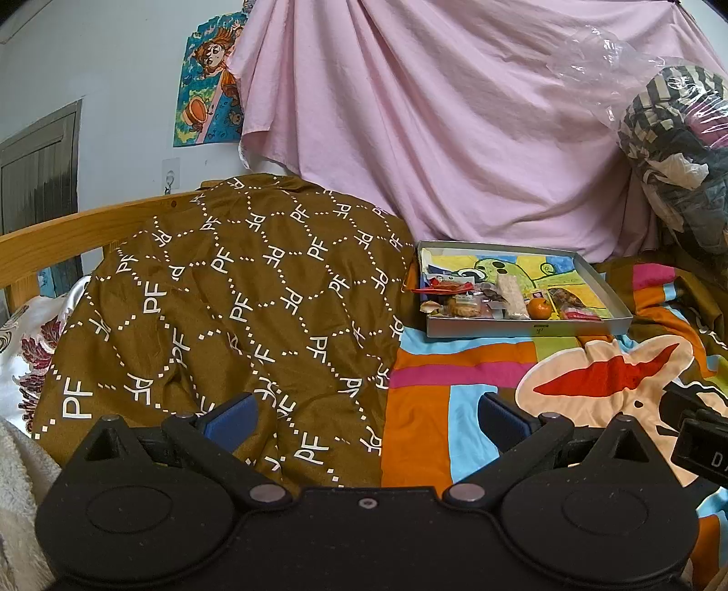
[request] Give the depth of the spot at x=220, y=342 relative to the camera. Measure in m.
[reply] Roughly 0.287 metres
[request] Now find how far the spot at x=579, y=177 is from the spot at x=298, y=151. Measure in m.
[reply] Roughly 0.588 metres
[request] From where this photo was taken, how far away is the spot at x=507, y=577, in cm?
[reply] Roughly 3.7 centimetres
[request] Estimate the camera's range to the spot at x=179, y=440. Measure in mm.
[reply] Roughly 77 millimetres
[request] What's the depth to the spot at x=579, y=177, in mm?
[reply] Roughly 582 millimetres
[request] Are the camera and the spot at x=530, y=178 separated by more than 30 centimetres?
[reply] Yes
